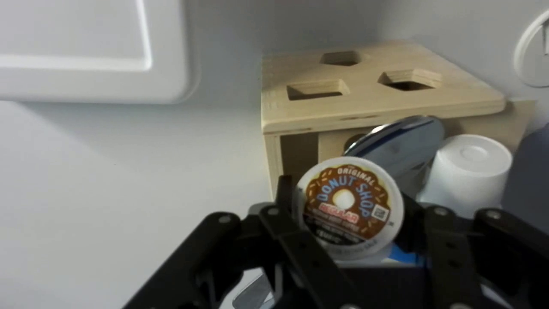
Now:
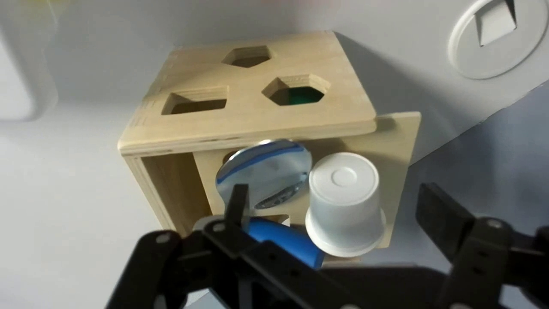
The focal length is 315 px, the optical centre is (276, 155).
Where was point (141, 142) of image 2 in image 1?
[284, 120]
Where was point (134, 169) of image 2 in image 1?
[270, 148]
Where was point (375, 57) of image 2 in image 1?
hidden
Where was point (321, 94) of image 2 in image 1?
[428, 86]
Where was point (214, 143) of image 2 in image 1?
[353, 121]
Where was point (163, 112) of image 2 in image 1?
[289, 99]
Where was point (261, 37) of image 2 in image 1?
[344, 45]
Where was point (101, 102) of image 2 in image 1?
[185, 106]
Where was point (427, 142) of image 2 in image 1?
hidden
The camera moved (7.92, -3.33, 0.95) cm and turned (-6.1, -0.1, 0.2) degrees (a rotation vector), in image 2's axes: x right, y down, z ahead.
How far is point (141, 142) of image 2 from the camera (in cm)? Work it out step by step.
In image 1: (284, 120)
Lens distortion: small
With the camera's turn undone = (284, 120) rotated by (6.1, 0.1, -0.2) degrees = (285, 85)
Disparity in x = 285 - 141 = 144 px
Pixels from centre = 285 - 276 = 9 px
Depth = (focal length * move right - pixels from centre * move ahead) / disparity = (315 * 7.92 - 9 * 0.95) / 144 = (2494.8 - 8.55) / 144 = 2486.25 / 144 = 17.3 cm
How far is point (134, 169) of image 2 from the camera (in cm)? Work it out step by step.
In image 1: (270, 148)
Lens distortion: small
With the camera's turn undone = (270, 148) rotated by (6.1, 0.1, -0.2) degrees = (270, 114)
Disparity in x = 270 - 134 = 136 px
Pixels from centre = 270 - 276 = -6 px
Depth = (focal length * move right - pixels from centre * move ahead) / disparity = (315 * 7.92 - (-6) * 0.95) / 136 = (2494.8 - (-5.7)) / 136 = 2500.5 / 136 = 18.4 cm
